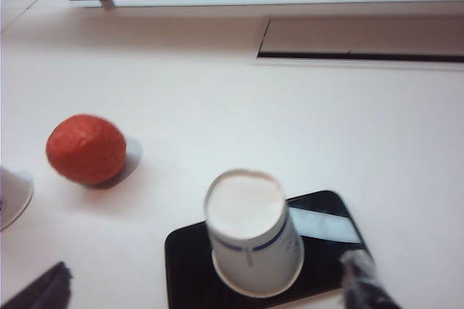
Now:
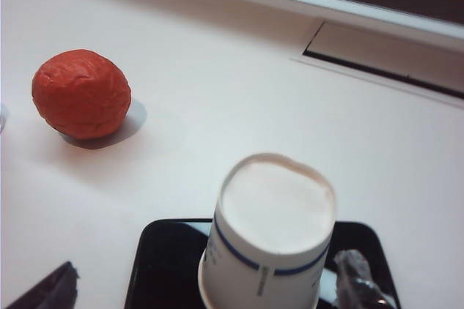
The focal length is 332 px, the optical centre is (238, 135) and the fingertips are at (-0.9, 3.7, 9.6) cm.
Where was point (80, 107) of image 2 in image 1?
[89, 161]
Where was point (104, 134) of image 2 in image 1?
[114, 174]
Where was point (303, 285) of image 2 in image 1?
[278, 251]
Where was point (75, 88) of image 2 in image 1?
[80, 149]
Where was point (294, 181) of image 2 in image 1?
[253, 185]
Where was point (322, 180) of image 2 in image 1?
[272, 179]
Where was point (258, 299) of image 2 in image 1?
[252, 268]
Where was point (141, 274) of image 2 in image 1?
[173, 272]
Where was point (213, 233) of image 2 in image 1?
[209, 233]
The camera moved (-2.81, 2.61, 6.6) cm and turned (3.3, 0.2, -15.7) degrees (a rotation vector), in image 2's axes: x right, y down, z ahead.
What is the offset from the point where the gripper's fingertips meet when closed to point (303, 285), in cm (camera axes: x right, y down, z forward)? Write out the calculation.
Same point in image 1: (278, 251)
Lens distortion: small
Corrected for the turn = (278, 251) rotated by (-3.3, -0.2, 15.7) degrees = (241, 279)
Disparity in x = 241 - 303 = -62 px
Pixels from centre = 241 - 238 = 3 px
Depth = (focal length · move right - pixels from centre · move ahead) / disparity = (332 · (-2.81) - 3 · 6.6) / (-62) = (-932.92 - 19.8) / (-62) = -952.72 / (-62) = 15.4 cm
Right of the camera = (x - centre x) · depth / focal length = (303 - 238) · 15.4 / 332 = 3.0 cm
Down from the camera = (y - centre y) · depth / focal length = (285 - 135) · 15.4 / 332 = 7.0 cm
From the fingertips = (right, down, depth) - fingertips = (3.0, 7.0, 15.4) - (-0.9, 3.7, 9.6) = (3.9, 3.3, 5.8) cm
Would the fingertips close on that exact spot? no
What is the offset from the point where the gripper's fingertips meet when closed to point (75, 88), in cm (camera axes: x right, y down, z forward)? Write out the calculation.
Same point in image 1: (80, 149)
Lens distortion: small
Corrected for the turn = (80, 149) rotated by (-3.3, -0.2, 15.7) degrees = (78, 124)
Disparity in y = 124 - 88 = 36 px
Pixels from centre = 124 - 135 = -11 px
Depth = (focal length · move down - pixels from centre · move ahead) / disparity = (332 · 2.61 - (-11) · 6.6) / 36 = (866.52 - (-72.6)) / 36 = 939.12 / 36 = 26.1 cm
Right of the camera = (x - centre x) · depth / focal length = (75 - 238) · 26.1 / 332 = -12.8 cm
Down from the camera = (y - centre y) · depth / focal length = (88 - 135) · 26.1 / 332 = -3.7 cm
From the fingertips = (right, down, depth) - fingertips = (-12.8, -3.7, 26.1) - (-0.9, 3.7, 9.6) = (-11.9, -7.4, 16.5) cm
Would the fingertips close on that exact spot? no
